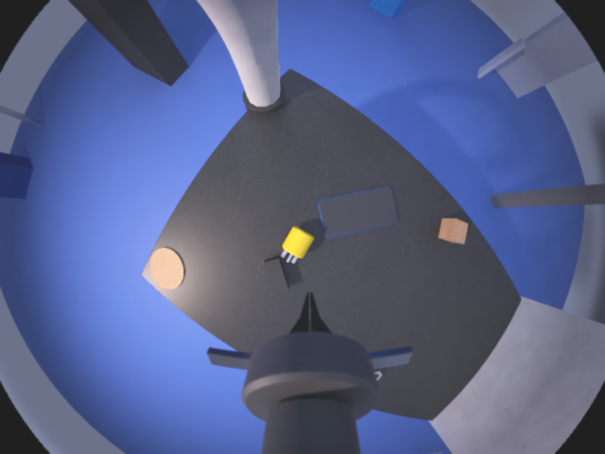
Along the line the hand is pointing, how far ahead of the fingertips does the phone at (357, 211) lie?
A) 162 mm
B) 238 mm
B)
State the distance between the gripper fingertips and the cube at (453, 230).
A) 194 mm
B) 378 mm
B)
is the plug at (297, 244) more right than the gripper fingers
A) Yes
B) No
B)
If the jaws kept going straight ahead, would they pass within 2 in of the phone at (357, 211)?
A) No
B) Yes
A)
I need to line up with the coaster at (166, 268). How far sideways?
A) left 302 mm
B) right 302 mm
A)
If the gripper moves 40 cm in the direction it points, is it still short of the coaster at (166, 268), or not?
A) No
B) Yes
A)
